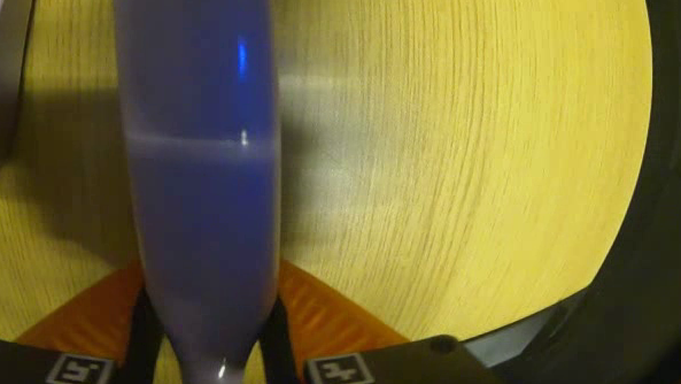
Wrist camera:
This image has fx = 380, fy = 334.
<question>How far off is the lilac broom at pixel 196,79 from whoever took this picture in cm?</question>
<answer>Roughly 6.9 cm</answer>
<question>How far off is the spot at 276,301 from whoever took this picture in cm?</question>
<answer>Roughly 11.1 cm</answer>
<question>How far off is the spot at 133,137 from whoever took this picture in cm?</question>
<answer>Roughly 7.4 cm</answer>
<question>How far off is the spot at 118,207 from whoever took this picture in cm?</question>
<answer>Roughly 13.1 cm</answer>
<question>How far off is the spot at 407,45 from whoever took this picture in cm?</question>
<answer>Roughly 14.0 cm</answer>
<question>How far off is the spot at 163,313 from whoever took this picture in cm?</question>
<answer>Roughly 9.5 cm</answer>
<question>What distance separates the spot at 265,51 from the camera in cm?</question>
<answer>Roughly 7.6 cm</answer>
